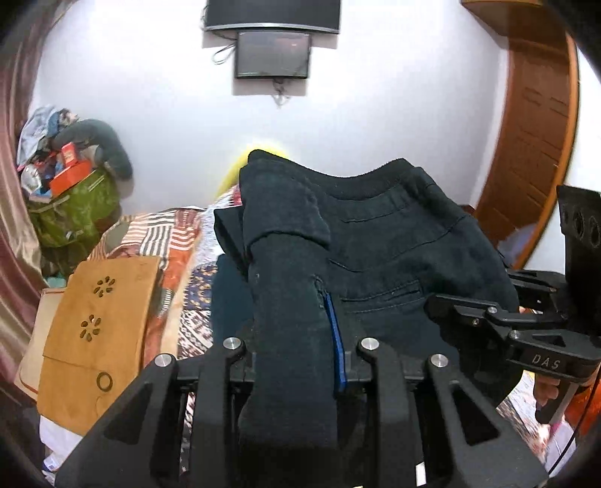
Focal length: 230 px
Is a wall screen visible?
yes
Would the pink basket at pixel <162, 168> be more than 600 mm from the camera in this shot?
not in frame
